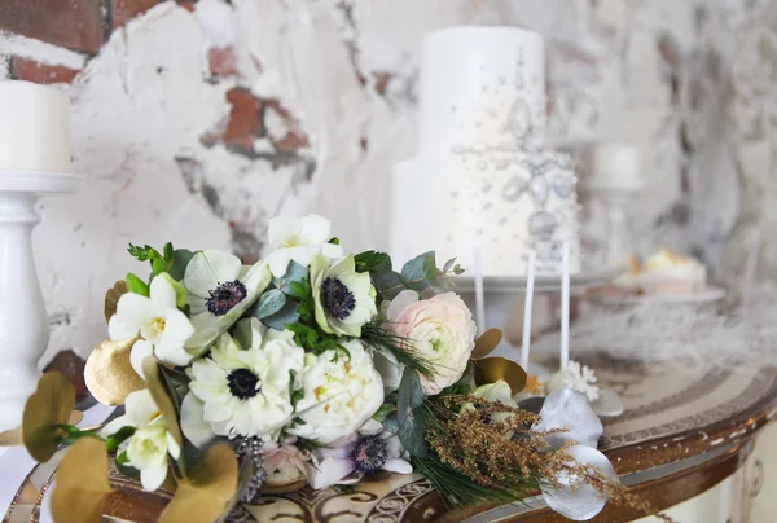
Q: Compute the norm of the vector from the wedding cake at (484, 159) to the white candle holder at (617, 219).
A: about 25.5 inches
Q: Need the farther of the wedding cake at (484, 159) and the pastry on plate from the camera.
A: the pastry on plate
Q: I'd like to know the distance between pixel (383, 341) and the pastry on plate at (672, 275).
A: about 31.7 inches
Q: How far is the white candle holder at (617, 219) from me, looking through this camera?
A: about 69.8 inches
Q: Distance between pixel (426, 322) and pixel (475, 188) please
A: about 11.8 inches
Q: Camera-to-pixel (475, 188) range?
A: about 46.2 inches
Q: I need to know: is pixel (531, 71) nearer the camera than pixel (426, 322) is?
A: no
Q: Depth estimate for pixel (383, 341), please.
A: about 35.3 inches
